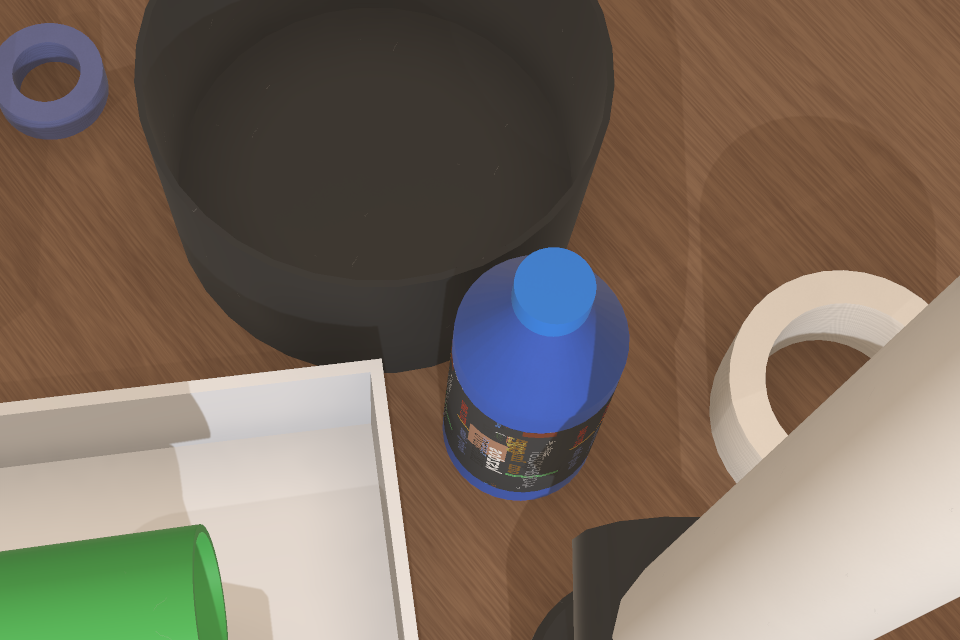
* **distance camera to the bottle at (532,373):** 644 mm
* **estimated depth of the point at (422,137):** 828 mm
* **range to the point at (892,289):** 766 mm
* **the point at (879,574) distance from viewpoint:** 392 mm
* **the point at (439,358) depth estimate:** 783 mm
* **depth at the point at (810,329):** 791 mm
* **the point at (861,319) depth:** 776 mm
